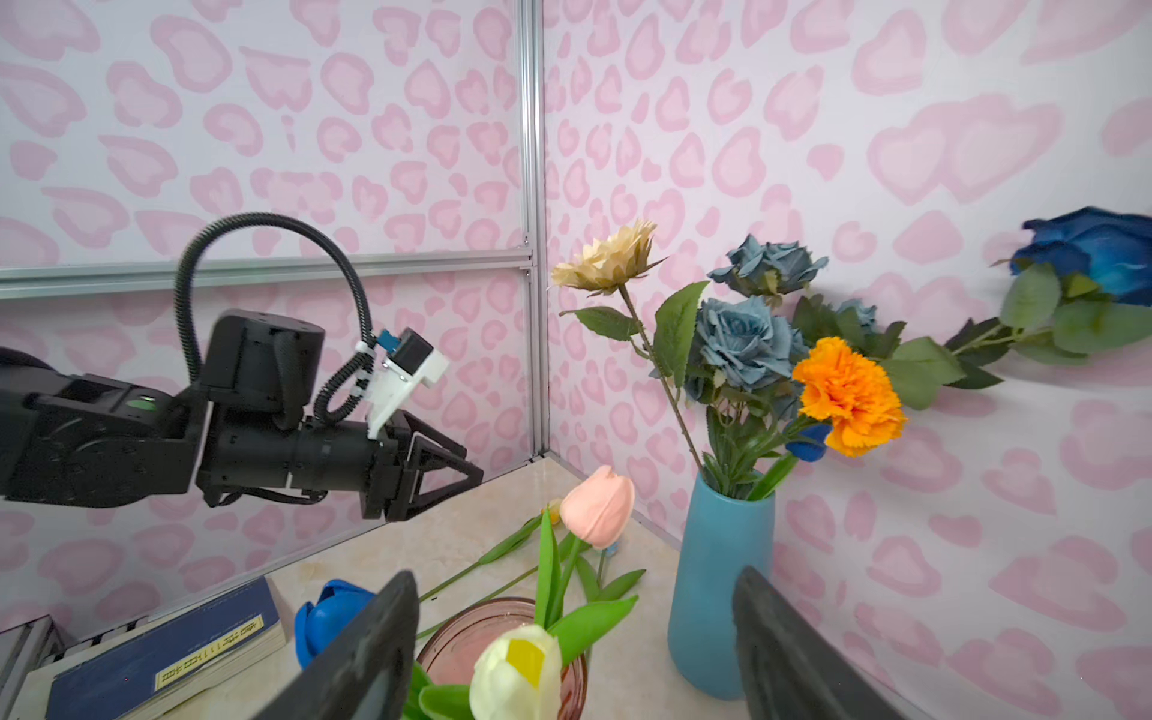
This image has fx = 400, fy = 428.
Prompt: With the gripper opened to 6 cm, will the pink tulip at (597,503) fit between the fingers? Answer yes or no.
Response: yes

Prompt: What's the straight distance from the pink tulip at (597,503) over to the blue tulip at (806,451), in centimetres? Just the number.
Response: 20

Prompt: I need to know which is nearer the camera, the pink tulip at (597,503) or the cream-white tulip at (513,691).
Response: cream-white tulip

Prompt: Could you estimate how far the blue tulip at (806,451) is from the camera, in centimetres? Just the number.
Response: 33

